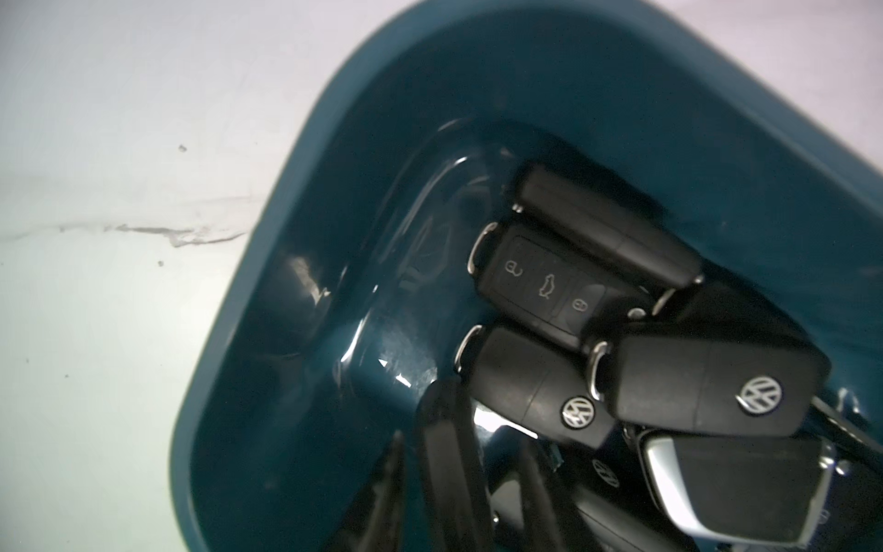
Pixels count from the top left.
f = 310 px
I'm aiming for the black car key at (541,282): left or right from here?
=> Right
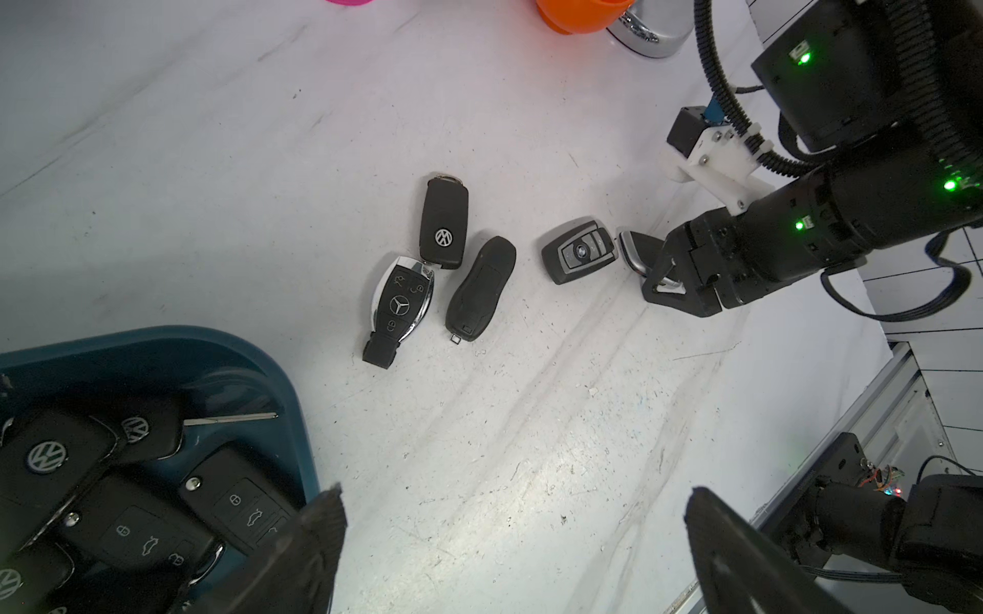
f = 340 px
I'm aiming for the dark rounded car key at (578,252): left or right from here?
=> Right
